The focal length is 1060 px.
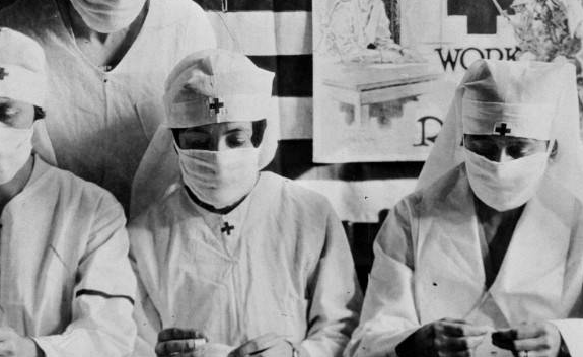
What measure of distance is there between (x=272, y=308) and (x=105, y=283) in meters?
0.47

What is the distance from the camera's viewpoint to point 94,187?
3035 mm

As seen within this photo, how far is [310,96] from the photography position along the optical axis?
305 cm

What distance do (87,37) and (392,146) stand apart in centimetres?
93

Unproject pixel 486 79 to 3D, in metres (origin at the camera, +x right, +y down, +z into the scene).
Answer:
(0.54, -0.28, 2.95)

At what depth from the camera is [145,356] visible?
117 inches

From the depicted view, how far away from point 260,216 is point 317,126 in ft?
1.02

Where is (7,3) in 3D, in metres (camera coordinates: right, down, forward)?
(-0.81, -0.50, 3.02)

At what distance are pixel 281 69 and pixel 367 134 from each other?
31cm

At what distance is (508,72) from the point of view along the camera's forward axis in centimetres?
295

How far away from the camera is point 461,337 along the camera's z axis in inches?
111

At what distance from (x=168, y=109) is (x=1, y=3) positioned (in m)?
0.57

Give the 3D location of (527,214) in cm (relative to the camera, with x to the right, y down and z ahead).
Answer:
(67, 10, 298)

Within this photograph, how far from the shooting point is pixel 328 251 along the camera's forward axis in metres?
3.03

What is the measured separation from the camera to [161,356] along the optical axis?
9.56ft

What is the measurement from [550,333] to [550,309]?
16cm

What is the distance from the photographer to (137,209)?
3.05m

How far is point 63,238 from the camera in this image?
9.74ft
